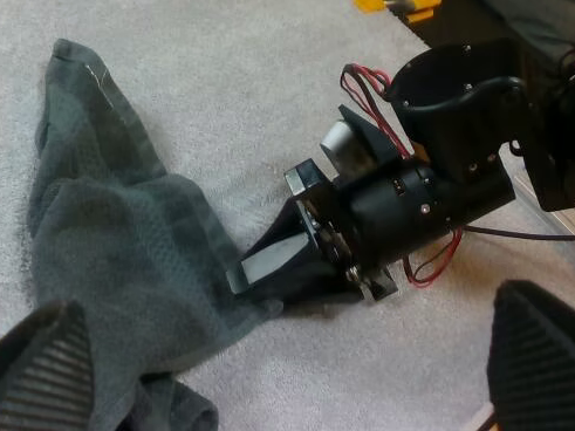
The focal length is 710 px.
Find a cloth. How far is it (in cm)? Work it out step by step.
Position in the image: (132, 244)
Edges: (38, 302), (200, 190)
Size in the image = sqrt((200 - 38)^2 + (302 - 190)^2) = 197 px
Real size: about 13.6 cm
Depth = focal length * real size / size in the image = 710 * 13.6 / 197 = 49.0 cm
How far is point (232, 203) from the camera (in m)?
0.543
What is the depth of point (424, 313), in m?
0.532
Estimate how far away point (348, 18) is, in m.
0.745
